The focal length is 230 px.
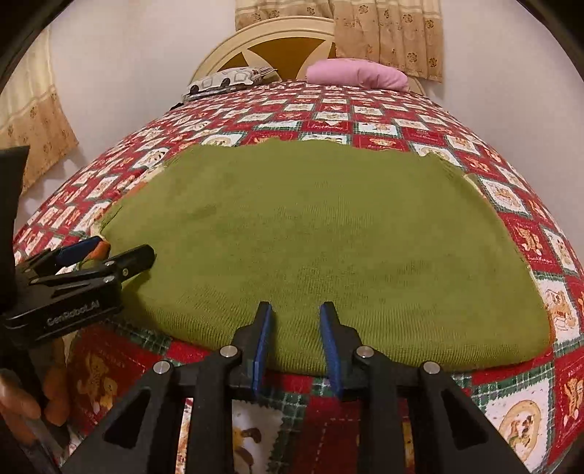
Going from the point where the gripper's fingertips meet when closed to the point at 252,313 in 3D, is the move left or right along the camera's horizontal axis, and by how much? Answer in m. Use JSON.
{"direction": "left", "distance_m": 0.024}

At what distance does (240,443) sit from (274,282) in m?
0.094

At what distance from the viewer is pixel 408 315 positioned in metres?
0.108

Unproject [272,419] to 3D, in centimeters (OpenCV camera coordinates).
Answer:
(-1.0, 8.0, 8.6)

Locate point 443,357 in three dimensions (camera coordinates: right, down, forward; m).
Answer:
(0.077, 0.053, 0.087)

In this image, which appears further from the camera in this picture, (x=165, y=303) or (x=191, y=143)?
(x=191, y=143)

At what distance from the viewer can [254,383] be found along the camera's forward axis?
6.4cm

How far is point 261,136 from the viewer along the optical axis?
345mm

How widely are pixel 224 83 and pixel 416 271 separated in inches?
57.74

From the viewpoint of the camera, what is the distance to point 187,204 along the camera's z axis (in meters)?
0.194

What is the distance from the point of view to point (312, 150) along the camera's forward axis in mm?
249

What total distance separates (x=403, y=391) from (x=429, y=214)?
0.146 meters

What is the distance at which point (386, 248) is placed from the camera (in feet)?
0.463

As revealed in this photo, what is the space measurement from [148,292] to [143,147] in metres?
0.526

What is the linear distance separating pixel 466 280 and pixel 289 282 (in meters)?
0.117

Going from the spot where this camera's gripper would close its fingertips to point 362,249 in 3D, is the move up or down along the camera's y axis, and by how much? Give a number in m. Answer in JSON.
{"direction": "up", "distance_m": 0.039}

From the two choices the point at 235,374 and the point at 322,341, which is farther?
the point at 322,341

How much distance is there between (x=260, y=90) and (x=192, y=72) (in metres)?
0.996

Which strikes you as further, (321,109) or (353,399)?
(321,109)

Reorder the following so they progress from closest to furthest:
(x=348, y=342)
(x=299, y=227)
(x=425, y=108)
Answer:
(x=348, y=342) < (x=299, y=227) < (x=425, y=108)

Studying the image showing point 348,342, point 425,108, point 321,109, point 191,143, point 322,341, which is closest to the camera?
point 348,342

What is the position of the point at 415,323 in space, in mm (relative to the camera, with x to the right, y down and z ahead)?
(65, 37, 103)

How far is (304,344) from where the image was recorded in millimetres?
107

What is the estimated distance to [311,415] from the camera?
0.087 m

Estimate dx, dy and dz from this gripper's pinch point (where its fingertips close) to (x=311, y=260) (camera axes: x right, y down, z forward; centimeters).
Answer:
(1.0, -3.2, 1.2)

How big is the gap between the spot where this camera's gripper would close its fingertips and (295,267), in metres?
0.029

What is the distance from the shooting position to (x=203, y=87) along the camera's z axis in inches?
42.47
